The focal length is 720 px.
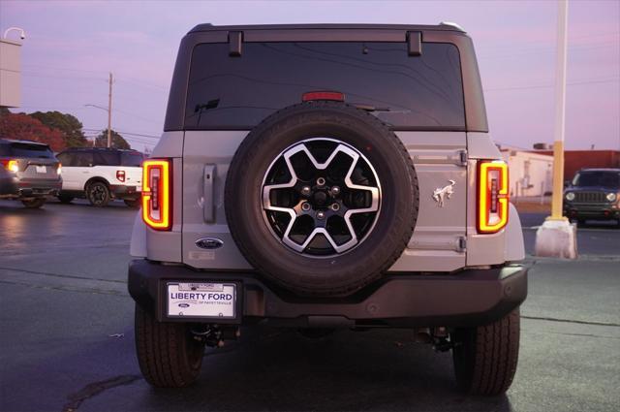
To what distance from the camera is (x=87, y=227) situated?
15.3 metres

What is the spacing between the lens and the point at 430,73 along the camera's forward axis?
3959 mm

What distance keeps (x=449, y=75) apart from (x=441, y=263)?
40.7 inches

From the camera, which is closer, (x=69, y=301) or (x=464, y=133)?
(x=464, y=133)

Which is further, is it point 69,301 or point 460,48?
point 69,301

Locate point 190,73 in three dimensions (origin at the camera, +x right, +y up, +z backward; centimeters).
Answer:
(-67, 74, -405)

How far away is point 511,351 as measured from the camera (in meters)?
4.01

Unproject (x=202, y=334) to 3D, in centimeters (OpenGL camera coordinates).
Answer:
(-60, -73, -409)

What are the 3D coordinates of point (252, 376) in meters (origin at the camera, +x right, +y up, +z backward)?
(-0.37, -1.08, -4.59)

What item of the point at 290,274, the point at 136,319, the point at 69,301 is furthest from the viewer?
the point at 69,301

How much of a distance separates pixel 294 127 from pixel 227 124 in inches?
22.9

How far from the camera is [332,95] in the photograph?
3.91 m

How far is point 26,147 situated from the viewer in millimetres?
19016

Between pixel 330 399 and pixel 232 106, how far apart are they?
1.74 meters

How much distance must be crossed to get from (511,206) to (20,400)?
301cm

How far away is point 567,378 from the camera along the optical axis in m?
4.61

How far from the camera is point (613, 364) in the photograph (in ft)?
16.3

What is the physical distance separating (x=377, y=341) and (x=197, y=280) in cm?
232

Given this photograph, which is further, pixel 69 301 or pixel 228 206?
pixel 69 301

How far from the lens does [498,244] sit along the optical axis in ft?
12.6

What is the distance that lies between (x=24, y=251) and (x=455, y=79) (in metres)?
8.65

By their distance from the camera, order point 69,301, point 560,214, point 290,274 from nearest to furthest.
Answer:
point 290,274
point 69,301
point 560,214

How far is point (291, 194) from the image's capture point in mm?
3602
